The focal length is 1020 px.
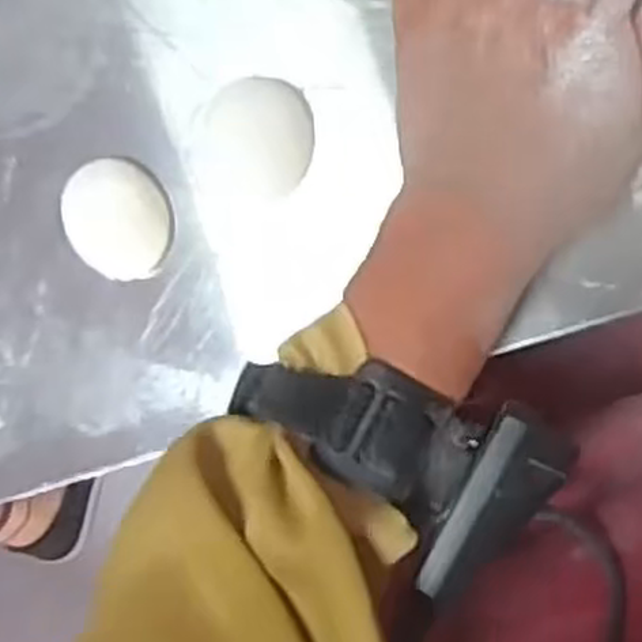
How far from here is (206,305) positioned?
0.393 m

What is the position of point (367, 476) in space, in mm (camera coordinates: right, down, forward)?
(14, 46, 297)

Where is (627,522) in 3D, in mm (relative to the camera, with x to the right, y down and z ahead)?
(110, 72, 350)

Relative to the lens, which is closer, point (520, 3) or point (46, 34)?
point (520, 3)

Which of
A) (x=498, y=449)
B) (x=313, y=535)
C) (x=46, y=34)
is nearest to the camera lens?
(x=313, y=535)

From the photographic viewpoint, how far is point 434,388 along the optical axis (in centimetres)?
31.1

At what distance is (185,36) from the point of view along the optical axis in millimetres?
387

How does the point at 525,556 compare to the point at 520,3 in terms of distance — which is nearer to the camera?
the point at 520,3

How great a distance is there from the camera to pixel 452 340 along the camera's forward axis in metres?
0.312

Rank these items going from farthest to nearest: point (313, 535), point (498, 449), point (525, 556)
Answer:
1. point (525, 556)
2. point (498, 449)
3. point (313, 535)

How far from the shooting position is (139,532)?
1.012 feet

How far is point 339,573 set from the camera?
0.285 meters

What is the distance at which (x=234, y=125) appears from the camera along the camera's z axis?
15.11 inches

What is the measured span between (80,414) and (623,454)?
0.703 feet

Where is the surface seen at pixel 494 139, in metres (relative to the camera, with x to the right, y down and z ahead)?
(0.054, -0.056, 0.315)

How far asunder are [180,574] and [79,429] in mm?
131

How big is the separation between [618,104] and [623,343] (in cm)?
17.1

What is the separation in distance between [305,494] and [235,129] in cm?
15.3

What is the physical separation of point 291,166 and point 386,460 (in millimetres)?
129

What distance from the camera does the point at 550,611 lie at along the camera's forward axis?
0.343 metres

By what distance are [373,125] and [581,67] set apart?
0.282 ft

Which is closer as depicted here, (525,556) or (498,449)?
(498,449)

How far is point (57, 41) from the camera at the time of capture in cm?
40.5
